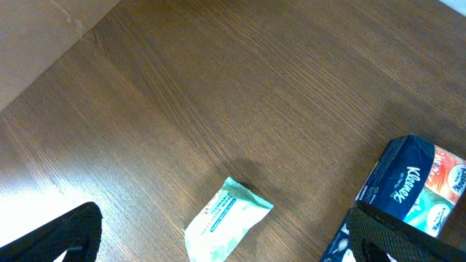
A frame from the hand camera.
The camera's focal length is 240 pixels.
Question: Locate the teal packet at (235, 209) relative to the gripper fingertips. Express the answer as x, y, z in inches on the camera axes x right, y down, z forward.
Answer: [0.1, 2.4, 7.6]

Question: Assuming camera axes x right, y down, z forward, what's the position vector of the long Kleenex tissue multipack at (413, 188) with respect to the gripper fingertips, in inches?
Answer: [7.8, 1.1, 6.4]

